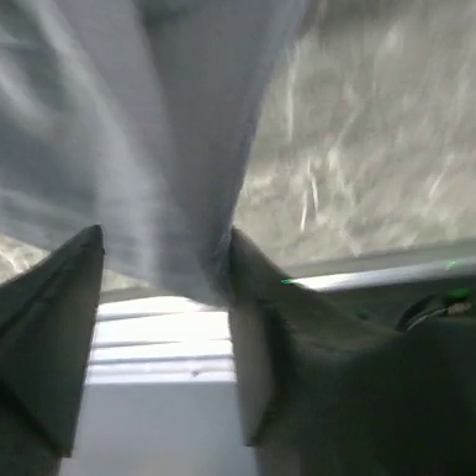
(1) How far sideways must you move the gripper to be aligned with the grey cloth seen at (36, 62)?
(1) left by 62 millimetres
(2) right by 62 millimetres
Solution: (1) left by 62 millimetres
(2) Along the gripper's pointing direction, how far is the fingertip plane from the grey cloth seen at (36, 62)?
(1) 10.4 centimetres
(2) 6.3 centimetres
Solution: (1) 10.4 centimetres
